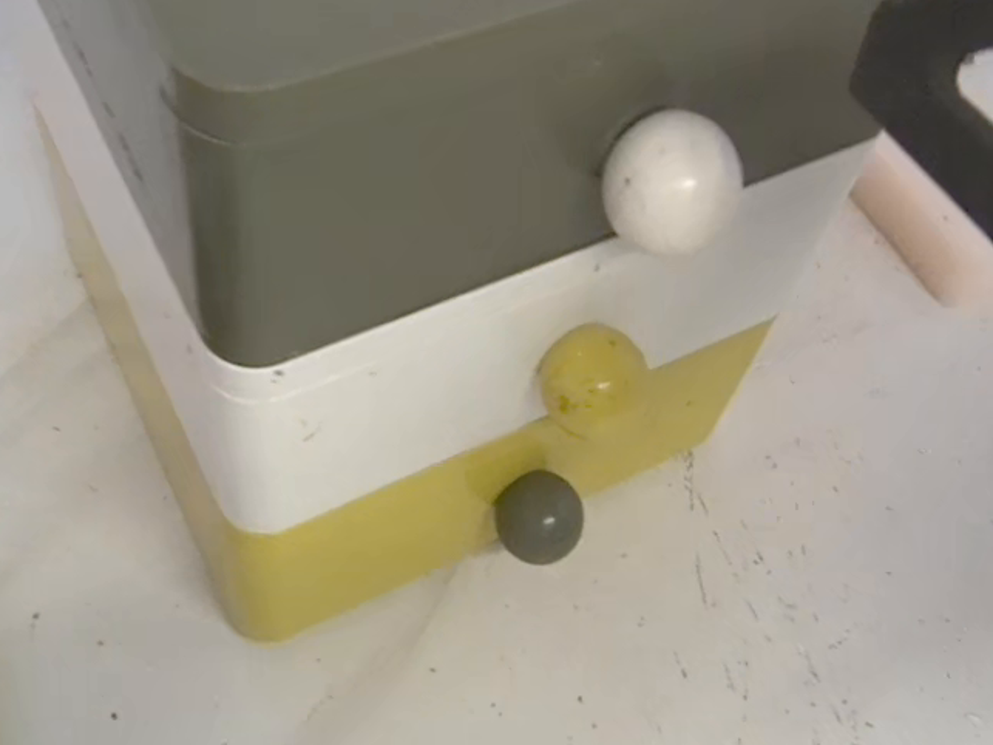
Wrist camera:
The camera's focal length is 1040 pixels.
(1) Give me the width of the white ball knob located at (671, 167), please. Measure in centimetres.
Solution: The white ball knob located at (671, 167): about 2.9 cm.
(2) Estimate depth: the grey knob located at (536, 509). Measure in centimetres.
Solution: The depth is 32.9 cm.
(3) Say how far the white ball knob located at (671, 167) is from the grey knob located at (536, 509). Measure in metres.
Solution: About 0.137 m.
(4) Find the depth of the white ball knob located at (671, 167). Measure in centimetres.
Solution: The depth is 21.4 cm.
